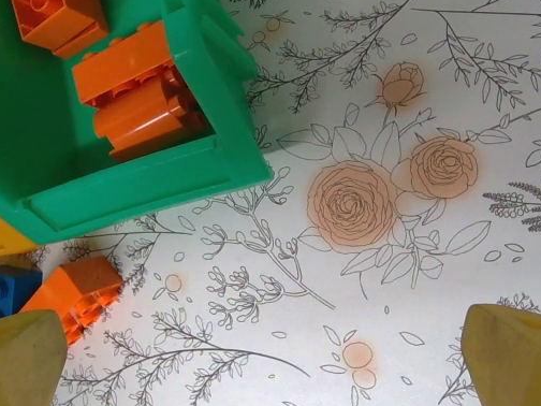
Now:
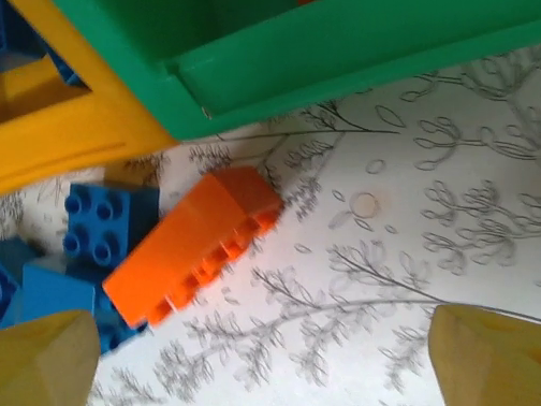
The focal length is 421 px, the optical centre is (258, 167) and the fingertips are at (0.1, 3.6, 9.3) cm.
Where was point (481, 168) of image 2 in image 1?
[238, 258]
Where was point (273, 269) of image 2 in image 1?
[118, 330]
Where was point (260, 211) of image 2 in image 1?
[101, 289]
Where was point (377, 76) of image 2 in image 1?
[155, 208]
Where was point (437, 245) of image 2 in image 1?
[216, 310]
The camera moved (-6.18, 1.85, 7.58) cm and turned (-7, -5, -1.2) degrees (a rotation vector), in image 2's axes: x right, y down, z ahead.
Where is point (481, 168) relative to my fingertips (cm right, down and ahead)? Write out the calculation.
Same point in image 1: (238, 258)
Lens distortion: small
Corrected for the turn = (238, 258) rotated by (7, 5, 1.2) degrees = (274, 205)
Shift in x = 274 - 481 = -207 px
Pixels from centre = 274 - 258 = 16 px
Depth = (focal length * move right - pixels from centre * move ahead) / shift = (421 * (-6.18) - 16 * 7.58) / (-207) = (-2601.78 - 121.28) / (-207) = -2723.06 / (-207) = 13.2 cm
Right of the camera = (x - centre x) * depth / focal length = (481 - 258) * 13.2 / 421 = 7.0 cm
Down from the camera = (y - centre y) * depth / focal length = (168 - 167) * 13.2 / 421 = 0.0 cm
From the fingertips = (right, down, depth) - fingertips = (7.0, 0.0, 13.2) - (0.1, 3.6, 9.3) = (6.9, -3.6, 3.9) cm
Between the fingers? no
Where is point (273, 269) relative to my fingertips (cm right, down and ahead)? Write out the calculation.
Same point in image 1: (118, 330)
Lens distortion: small
Corrected for the turn = (118, 330) rotated by (7, 5, 1.2) degrees = (160, 268)
Shift in x = 160 - 273 = -113 px
Pixels from centre = 160 - 258 = -98 px
Depth = (focal length * move right - pixels from centre * move ahead) / shift = (421 * (-6.18) - (-98) * 7.58) / (-113) = (-2601.78 - (-742.84)) / (-113) = -1858.94 / (-113) = 16.5 cm
Right of the camera = (x - centre x) * depth / focal length = (273 - 258) * 16.5 / 421 = 0.6 cm
Down from the camera = (y - centre y) * depth / focal length = (269 - 167) * 16.5 / 421 = 4.0 cm
From the fingertips = (right, down, depth) - fingertips = (0.6, 4.0, 16.5) - (0.1, 3.6, 9.3) = (0.5, 0.4, 7.2) cm
Between the fingers? no
